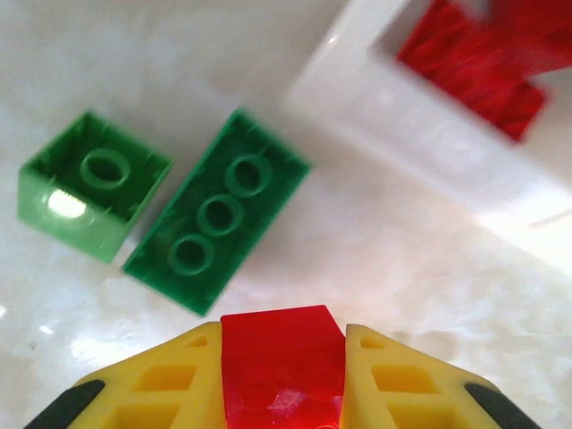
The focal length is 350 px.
1. What's the z-distance of the red brick at pixel (281, 380) from the camera?
Depth: 3.1 inches.
2. What's the z-distance of the table at pixel (357, 269) from the camera?
Depth: 6.1 inches.
3. What's the z-distance of the containers at pixel (402, 121) from the camera?
Depth: 4.2 inches.
4. What's the z-distance of pixel (290, 238) from the camera?
Depth: 5.7 inches.
5. What's the z-distance of pixel (382, 325) from the camera?
Depth: 6.4 inches.
